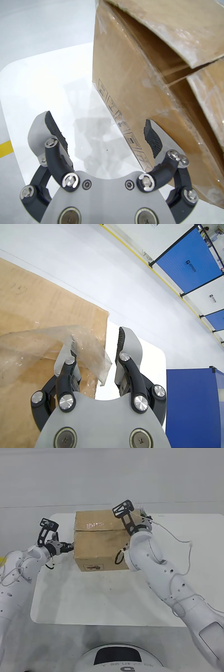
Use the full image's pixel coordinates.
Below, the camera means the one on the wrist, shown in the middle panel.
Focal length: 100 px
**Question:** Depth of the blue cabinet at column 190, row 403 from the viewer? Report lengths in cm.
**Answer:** ~63.4cm.

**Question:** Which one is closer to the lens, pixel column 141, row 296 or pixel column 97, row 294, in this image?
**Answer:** Pixel column 97, row 294.

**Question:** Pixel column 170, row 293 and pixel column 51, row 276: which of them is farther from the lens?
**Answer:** Pixel column 170, row 293.

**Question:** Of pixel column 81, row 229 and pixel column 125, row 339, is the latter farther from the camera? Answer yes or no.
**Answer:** No.

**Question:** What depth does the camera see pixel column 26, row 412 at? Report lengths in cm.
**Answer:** ~10.7cm.

